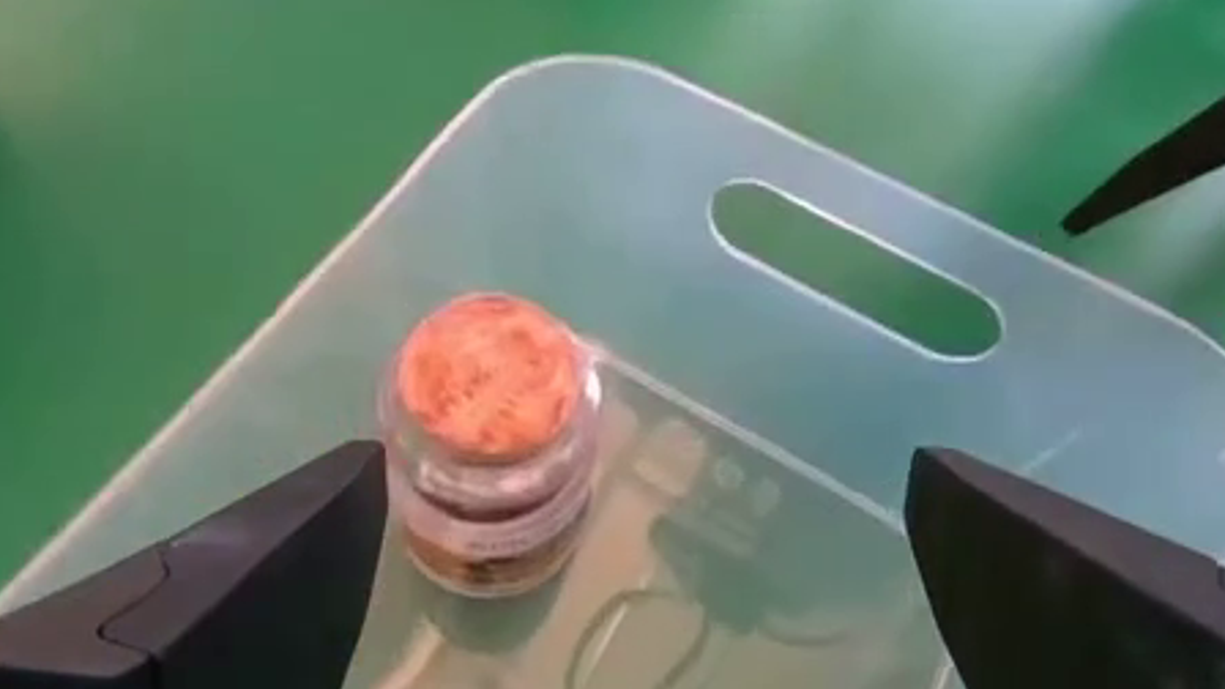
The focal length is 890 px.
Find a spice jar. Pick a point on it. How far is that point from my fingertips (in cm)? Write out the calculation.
Where the fingertips would meet: at (628, 492), depth ≈ 11.0 cm
Spice jar: at (493, 381), depth ≈ 14.5 cm
Ahead = object depth - fingertip depth = 14.5 - 11.0 = 3.5 cm
Right of the fingertips ≈ -1.9 cm
Down from the fingertips ≈ -1.2 cm
Total distance = √(ahead² + right² + down²) = √(3.5² + (-1.9)² + (-1.2)²) = 4.2 cm
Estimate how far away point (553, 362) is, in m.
0.147
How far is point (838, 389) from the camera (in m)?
0.225
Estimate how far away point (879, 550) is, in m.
0.202
